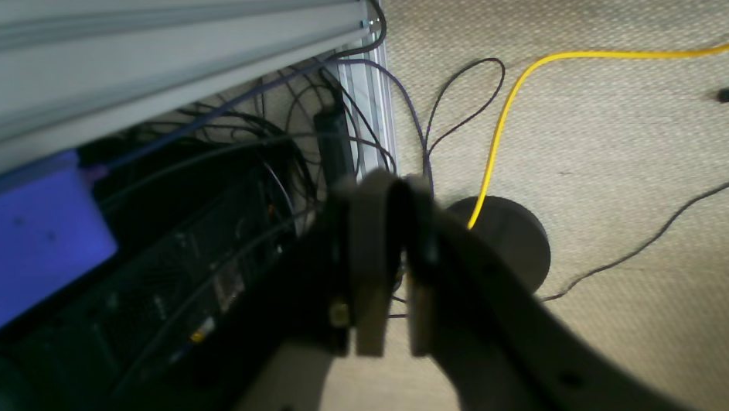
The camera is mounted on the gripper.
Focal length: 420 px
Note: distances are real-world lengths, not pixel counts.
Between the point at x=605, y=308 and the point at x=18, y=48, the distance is 803 mm.
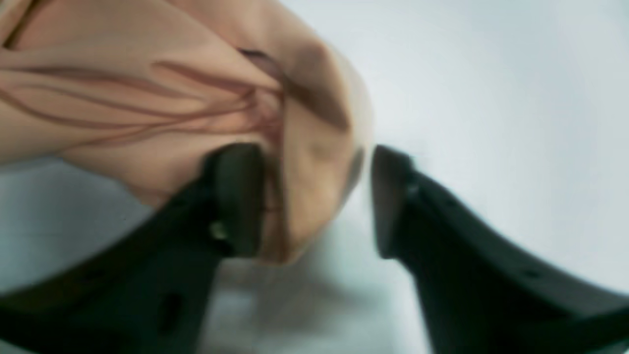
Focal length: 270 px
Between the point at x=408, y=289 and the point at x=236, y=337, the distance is 97 mm.
